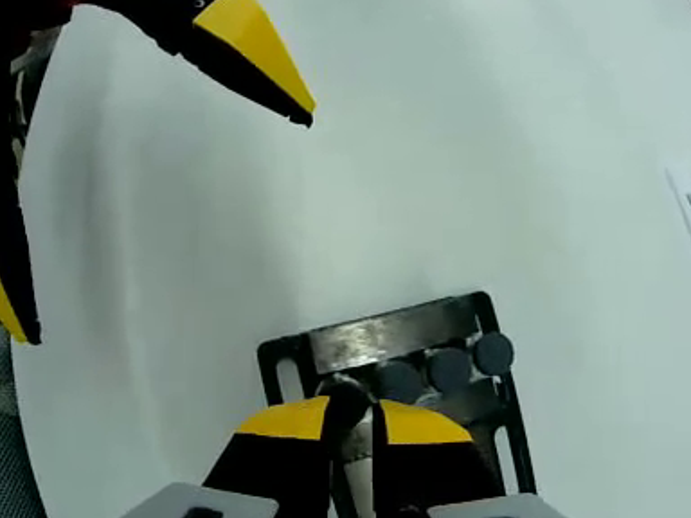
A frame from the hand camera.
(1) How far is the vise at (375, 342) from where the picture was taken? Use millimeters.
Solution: The camera is 169 millimeters from the vise at (375, 342).
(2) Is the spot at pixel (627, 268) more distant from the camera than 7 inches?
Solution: Yes
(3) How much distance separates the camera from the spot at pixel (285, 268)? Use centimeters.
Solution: It's 22.0 centimeters away.
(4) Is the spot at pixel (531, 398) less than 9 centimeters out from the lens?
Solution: No
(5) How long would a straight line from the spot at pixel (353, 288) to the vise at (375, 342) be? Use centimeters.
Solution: About 5.6 centimeters apart.
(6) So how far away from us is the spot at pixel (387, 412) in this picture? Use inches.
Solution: I'd estimate 4.0 inches.
